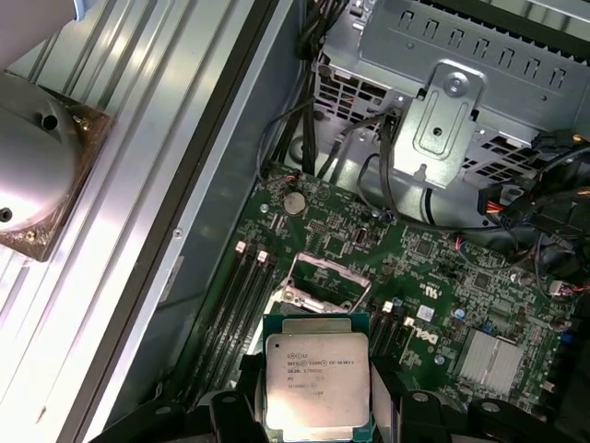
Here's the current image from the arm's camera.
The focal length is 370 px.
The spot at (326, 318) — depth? Estimated at 16.5 cm.
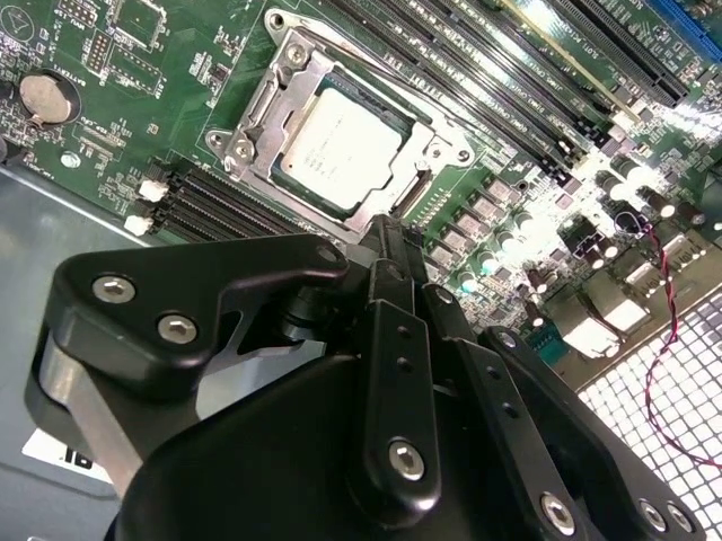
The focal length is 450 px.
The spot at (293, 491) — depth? Estimated at 6.0 cm.
